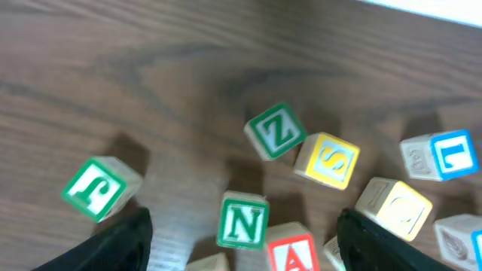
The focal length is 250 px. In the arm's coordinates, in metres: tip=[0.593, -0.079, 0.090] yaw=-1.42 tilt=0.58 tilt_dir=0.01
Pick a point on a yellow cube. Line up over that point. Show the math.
Yellow cube: at (328, 154)
Where the gripper would land: (232, 200)
Gap right in the picture ~ 0.063 m
Gap up in the picture ~ 0.030 m
Picture right, in the arm's axes = (cos(yaw), sin(yaw)) = (cos(-1.42), sin(-1.42)) = (0.150, -0.989)
Picture up, in the arm's axes = (-sin(yaw), cos(yaw)) = (0.989, 0.150)
Move = gap right * picture right + gap up * picture up = 0.063 * (0.150, -0.989) + 0.030 * (0.989, 0.150) = (0.039, -0.058) m
Target = tip + move = (0.593, -0.079) + (0.039, -0.058) = (0.632, -0.137) m
Distance to move = sqrt(0.039**2 + (-0.058)**2) = 0.070 m
Lined up to begin with (within 0.02 m)? 0.070 >= 0.02, so no
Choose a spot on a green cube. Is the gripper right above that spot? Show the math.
Green cube: at (275, 131)
Where the gripper would land: (232, 200)
Gap right in the picture ~ 0.027 m
Gap up in the picture ~ 0.044 m
Picture right, in the arm's axes = (cos(yaw), sin(yaw)) = (cos(-1.42), sin(-1.42)) = (0.150, -0.989)
Picture up, in the arm's axes = (-sin(yaw), cos(yaw)) = (0.989, 0.150)
Move = gap right * picture right + gap up * picture up = 0.027 * (0.150, -0.989) + 0.044 * (0.989, 0.150) = (0.048, -0.020) m
Target = tip + move = (0.593, -0.079) + (0.048, -0.020) = (0.641, -0.099) m
Distance to move = sqrt(0.048**2 + (-0.020)**2) = 0.052 m
Lined up (within 0.02 m)? 0.052 >= 0.02, so no
